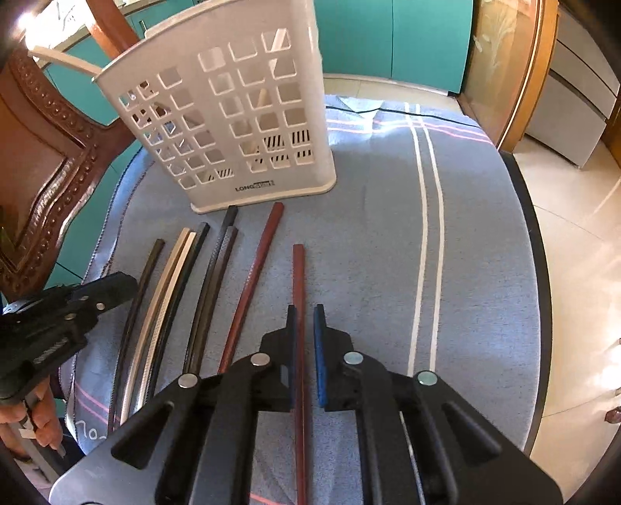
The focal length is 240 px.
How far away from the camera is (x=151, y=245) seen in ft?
0.606

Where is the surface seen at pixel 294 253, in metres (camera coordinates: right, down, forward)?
(-0.008, 0.000, 0.159)

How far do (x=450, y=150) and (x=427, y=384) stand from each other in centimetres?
20.5

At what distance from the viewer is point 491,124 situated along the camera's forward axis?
64.9 cm

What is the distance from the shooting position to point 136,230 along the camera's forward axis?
195 millimetres

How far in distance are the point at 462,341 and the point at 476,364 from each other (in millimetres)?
19

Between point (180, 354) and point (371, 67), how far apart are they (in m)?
1.411

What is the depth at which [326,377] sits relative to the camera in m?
0.074

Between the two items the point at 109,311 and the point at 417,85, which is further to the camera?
the point at 417,85

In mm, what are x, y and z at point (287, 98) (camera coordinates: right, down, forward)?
(-12, -96, 127)

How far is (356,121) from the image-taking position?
0.720 feet

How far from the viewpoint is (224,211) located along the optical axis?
19.1 cm

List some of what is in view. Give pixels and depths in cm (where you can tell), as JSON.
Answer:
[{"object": "white slotted utensil basket", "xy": [229, 116], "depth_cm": 13.2}, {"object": "cream stick", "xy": [62, 60]}, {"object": "red-brown chopstick", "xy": [299, 272], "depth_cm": 15.2}]

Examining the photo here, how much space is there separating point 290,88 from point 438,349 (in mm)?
181

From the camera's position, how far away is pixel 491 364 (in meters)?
0.105

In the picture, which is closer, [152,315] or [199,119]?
[199,119]

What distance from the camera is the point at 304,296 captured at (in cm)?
14.7

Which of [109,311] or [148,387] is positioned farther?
[109,311]
